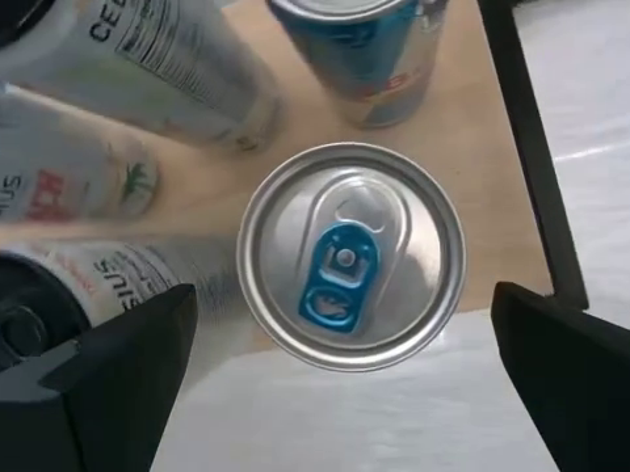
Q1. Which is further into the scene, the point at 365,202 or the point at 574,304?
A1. The point at 574,304 is farther.

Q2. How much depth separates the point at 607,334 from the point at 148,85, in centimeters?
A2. The point at 148,85 is 5.0 cm farther back.

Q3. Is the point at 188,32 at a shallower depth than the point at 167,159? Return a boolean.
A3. true

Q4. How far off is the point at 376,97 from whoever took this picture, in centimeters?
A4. Somewhere near 15.9 cm.

